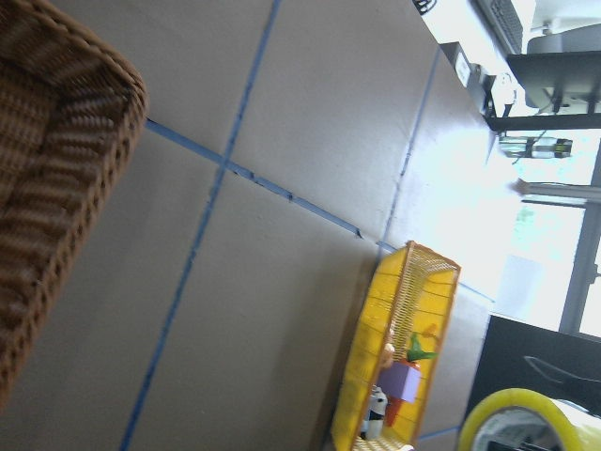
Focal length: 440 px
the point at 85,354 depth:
38.4 cm.
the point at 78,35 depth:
29.9 cm.
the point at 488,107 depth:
100.7 cm.
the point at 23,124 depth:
32.2 cm.
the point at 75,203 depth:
32.8 cm.
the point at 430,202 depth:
82.2 cm.
